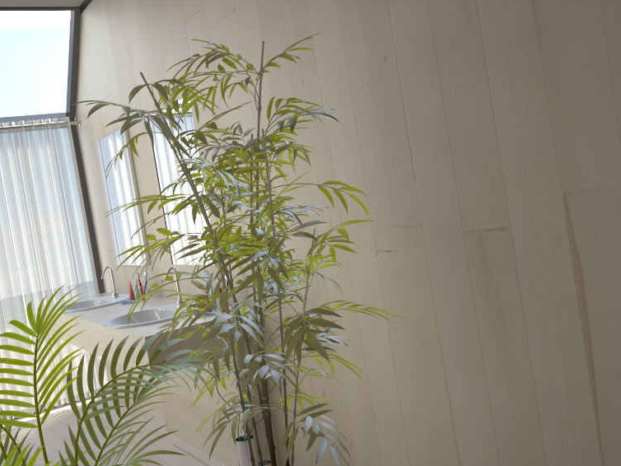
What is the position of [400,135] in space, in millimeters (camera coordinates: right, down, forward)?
(282, -305, 2271)

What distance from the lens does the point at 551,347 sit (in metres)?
1.90

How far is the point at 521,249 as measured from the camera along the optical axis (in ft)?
6.31

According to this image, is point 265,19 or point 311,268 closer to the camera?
point 311,268

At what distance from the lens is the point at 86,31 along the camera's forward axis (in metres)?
4.93

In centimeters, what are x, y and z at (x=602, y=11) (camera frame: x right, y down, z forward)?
(65, -49, 160)

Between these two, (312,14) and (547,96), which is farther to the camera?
(312,14)

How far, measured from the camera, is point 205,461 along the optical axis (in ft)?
12.3

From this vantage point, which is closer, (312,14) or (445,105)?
(445,105)

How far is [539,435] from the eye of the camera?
1.98 m

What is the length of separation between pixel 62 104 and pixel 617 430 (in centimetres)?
1468

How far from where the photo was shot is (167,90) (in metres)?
2.03

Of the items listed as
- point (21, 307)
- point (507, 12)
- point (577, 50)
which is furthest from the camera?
point (21, 307)

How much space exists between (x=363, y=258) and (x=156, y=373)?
3.02ft

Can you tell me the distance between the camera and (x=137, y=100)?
427 cm

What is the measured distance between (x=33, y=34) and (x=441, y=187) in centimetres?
1445

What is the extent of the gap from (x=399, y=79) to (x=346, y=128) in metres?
0.34

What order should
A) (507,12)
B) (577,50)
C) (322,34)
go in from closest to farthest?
(577,50) → (507,12) → (322,34)

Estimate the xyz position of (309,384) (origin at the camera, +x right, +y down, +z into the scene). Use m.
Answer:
(0.00, 0.63, 3.05)

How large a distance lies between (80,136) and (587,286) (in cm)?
451

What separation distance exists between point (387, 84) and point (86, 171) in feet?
12.3

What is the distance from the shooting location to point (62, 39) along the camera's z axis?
48.8 feet

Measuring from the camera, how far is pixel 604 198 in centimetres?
168
